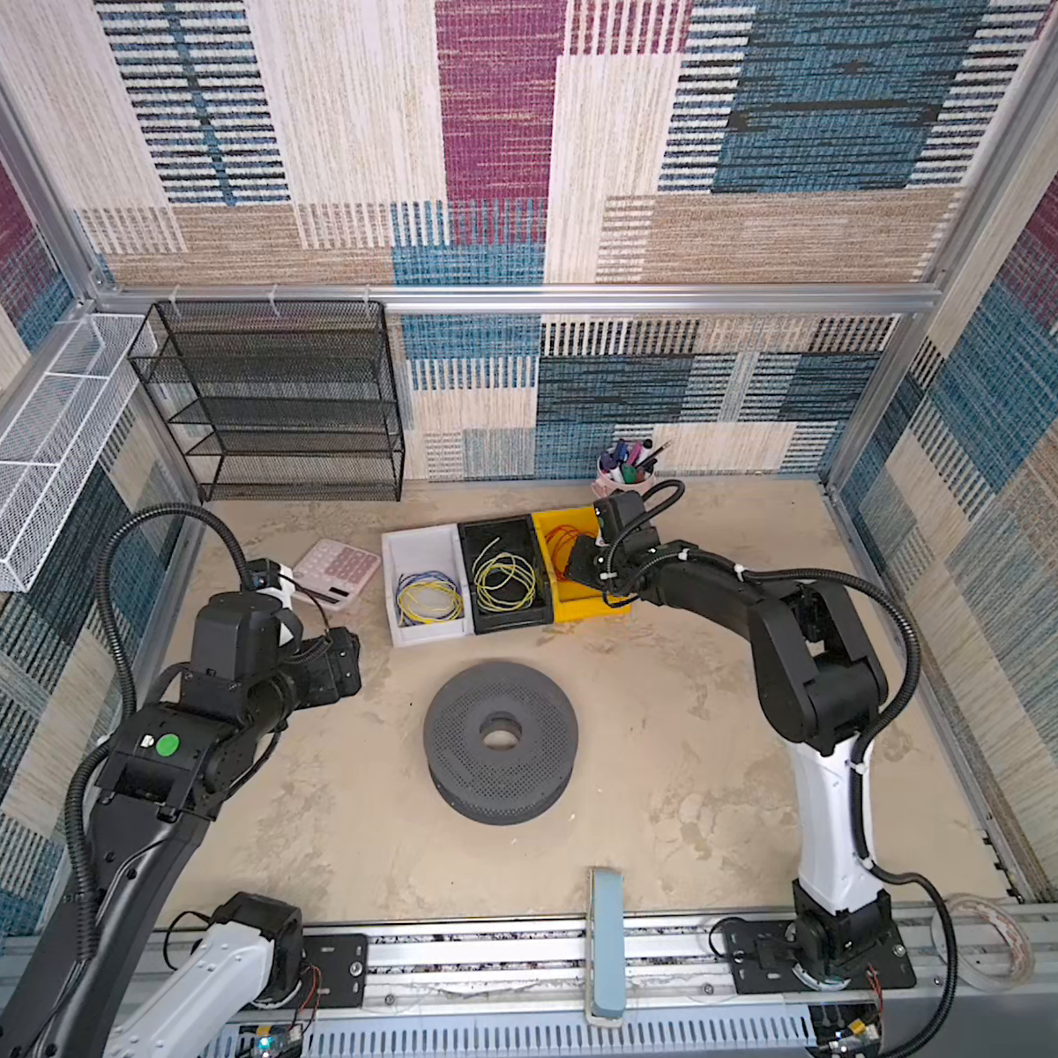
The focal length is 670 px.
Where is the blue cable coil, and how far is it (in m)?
(436, 598), 1.016 m
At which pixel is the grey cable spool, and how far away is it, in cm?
(493, 787), 80.9 cm
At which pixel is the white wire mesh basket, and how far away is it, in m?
(3, 529), 0.716 m
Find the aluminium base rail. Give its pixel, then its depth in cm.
(499, 987), 73.7 cm
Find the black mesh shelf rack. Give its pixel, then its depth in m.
(290, 400), 1.125 m
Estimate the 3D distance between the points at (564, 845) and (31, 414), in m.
0.829
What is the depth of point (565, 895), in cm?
79.5
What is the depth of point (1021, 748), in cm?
85.0
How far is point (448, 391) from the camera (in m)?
1.129
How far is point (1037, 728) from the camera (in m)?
0.824
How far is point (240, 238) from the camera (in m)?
0.909
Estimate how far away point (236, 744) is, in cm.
48.3
